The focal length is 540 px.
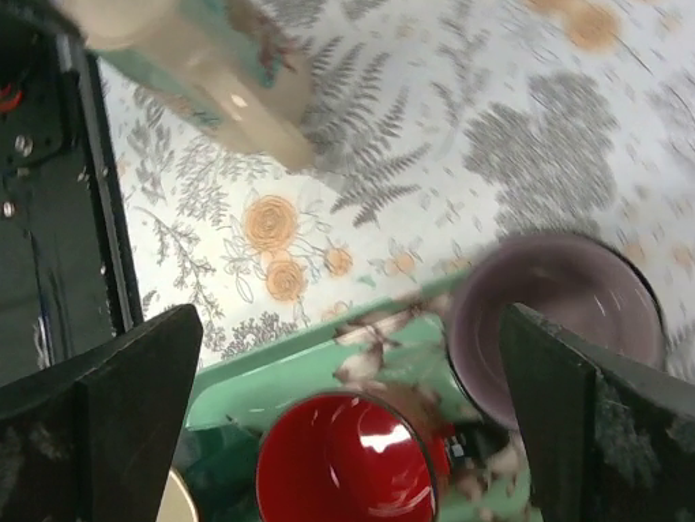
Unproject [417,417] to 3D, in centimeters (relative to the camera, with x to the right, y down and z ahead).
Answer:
(3.4, 7.6, 26.2)

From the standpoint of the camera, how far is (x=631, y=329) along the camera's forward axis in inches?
8.70

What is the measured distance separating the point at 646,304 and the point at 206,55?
23.7 cm

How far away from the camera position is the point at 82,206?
16.45 inches

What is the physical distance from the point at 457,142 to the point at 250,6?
14.7 cm

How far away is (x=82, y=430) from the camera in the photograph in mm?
87

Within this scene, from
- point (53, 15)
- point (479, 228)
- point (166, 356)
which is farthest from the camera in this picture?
point (479, 228)

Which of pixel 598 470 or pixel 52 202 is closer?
pixel 598 470

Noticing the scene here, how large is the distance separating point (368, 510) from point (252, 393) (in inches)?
4.13

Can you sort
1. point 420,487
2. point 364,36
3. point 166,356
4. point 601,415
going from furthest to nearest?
point 364,36 → point 420,487 → point 166,356 → point 601,415

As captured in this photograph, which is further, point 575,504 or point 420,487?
point 420,487

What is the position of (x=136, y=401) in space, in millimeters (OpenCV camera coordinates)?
(-43, 28, 108)

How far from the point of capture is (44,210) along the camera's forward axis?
0.427m

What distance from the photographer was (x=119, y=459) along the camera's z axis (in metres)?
0.101

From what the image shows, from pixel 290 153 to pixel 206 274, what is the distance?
11.9cm

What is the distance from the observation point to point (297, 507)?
0.270 meters

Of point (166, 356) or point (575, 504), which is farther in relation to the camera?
point (166, 356)

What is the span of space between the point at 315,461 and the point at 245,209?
0.577 ft

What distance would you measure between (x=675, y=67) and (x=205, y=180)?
0.311 meters

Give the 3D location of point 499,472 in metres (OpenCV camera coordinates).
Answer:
(0.086, 0.120, 0.303)

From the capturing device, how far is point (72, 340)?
15.97 inches

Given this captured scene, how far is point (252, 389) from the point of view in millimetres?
354

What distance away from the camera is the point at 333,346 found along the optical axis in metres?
0.341
